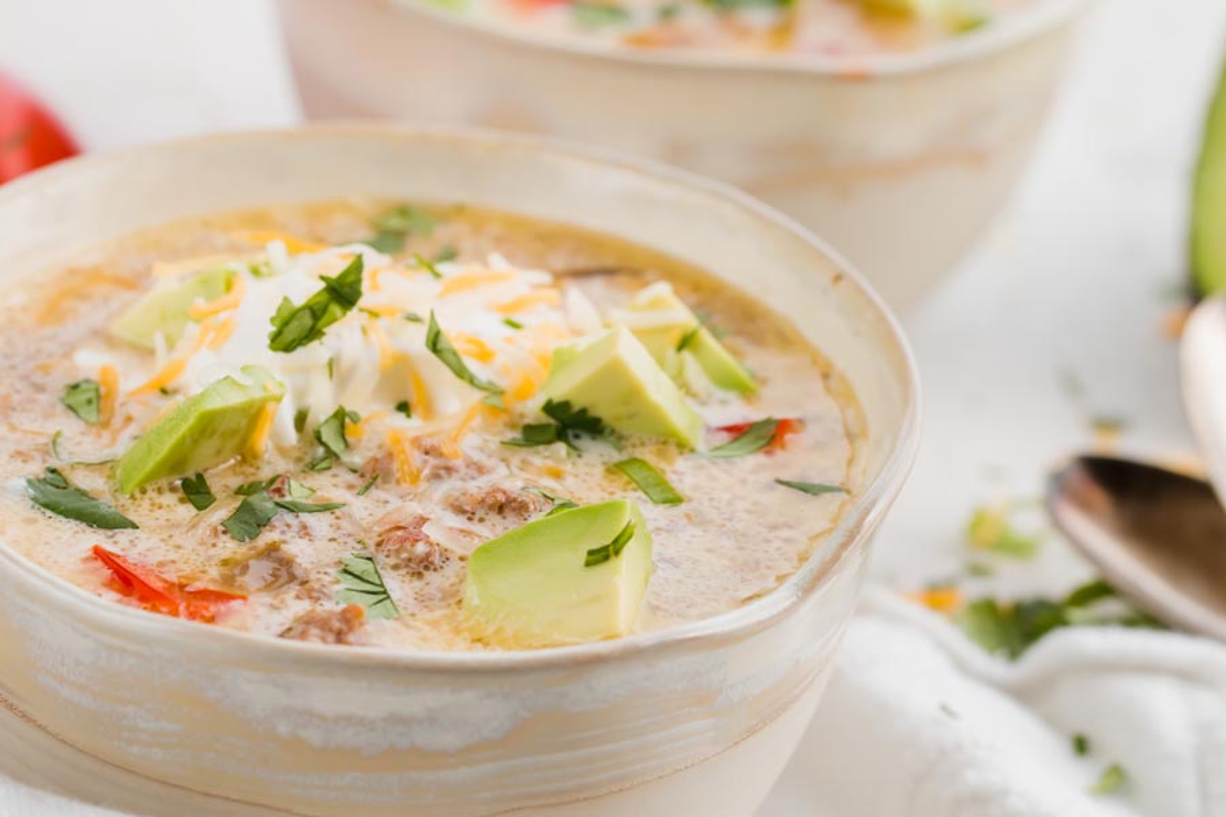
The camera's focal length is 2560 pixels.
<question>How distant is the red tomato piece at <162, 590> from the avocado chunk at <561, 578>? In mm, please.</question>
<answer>~48 millimeters</answer>
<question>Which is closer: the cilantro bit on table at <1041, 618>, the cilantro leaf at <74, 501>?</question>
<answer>The cilantro leaf</answer>
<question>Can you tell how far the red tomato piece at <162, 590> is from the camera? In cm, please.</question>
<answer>~30.8 centimeters</answer>
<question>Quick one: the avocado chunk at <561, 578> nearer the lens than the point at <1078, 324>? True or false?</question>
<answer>True</answer>
